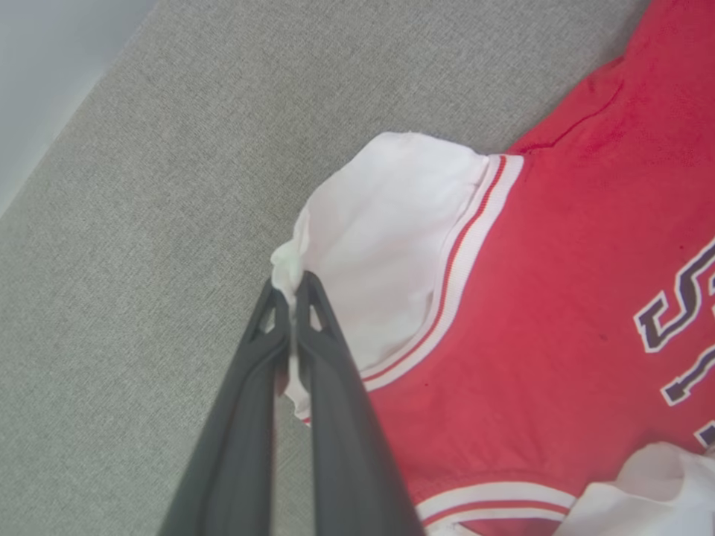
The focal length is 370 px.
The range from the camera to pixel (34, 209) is 20.3 cm.
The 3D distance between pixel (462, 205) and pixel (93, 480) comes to 25.8 cm.
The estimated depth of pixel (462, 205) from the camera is 18.7 cm.
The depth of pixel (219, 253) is 19.4 cm.
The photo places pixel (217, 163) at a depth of 19.5 cm.
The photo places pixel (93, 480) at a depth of 19.5 cm.
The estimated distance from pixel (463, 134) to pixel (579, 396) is 14.3 cm.
